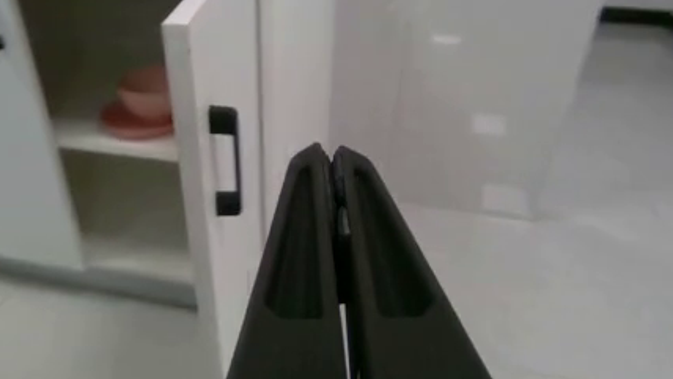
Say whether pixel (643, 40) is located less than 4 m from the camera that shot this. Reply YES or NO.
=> YES
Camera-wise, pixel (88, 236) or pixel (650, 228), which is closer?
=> pixel (88, 236)
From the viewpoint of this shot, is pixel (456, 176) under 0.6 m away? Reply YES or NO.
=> NO
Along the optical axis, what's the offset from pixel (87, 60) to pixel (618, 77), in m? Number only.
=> 1.02
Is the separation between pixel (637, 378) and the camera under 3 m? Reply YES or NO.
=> YES
